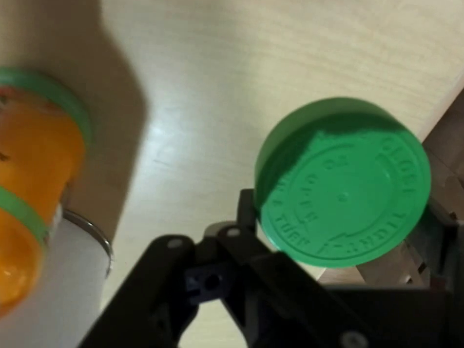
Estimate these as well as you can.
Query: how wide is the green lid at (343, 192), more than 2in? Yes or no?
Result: yes
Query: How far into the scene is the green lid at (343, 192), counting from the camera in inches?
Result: Its depth is about 5.5in.
